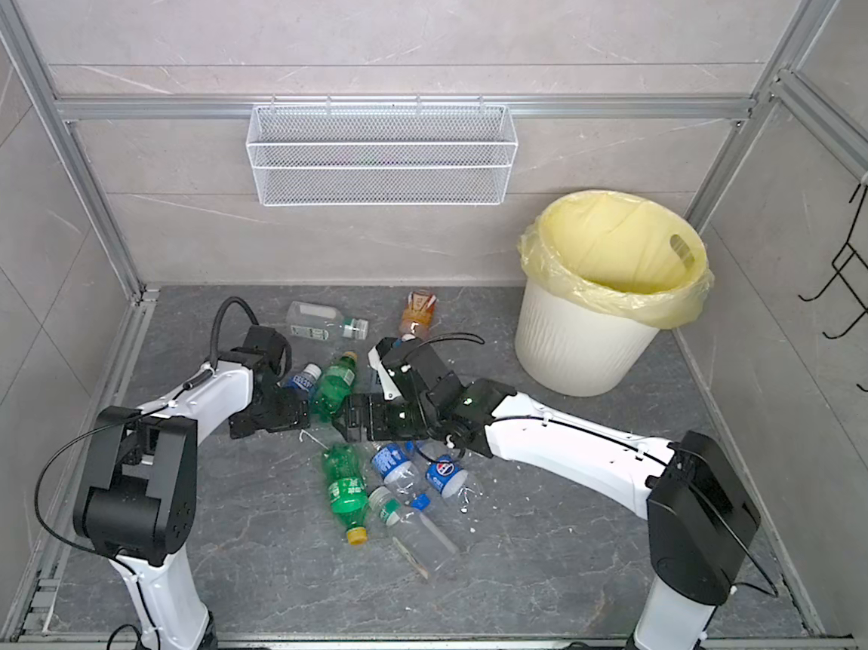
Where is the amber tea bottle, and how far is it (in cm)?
(419, 305), 112.2 cm
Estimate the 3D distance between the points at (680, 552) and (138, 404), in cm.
91.1
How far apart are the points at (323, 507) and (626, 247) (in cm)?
71.2
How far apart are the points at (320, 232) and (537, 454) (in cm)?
73.2
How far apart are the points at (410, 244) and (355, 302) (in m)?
0.172
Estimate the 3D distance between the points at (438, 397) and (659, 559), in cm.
27.5
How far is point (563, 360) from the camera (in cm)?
97.3
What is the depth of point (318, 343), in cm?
112.8
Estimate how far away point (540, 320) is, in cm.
95.7
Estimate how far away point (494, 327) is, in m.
1.161
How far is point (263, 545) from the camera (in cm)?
86.6
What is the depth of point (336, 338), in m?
1.123
